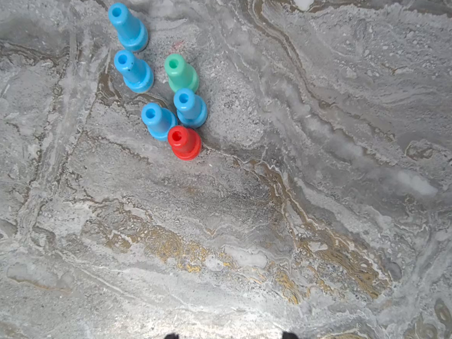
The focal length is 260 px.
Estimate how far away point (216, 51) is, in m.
0.239
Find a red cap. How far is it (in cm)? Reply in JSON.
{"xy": [183, 138], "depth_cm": 20.3}
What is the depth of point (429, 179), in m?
0.219
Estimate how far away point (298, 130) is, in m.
0.230
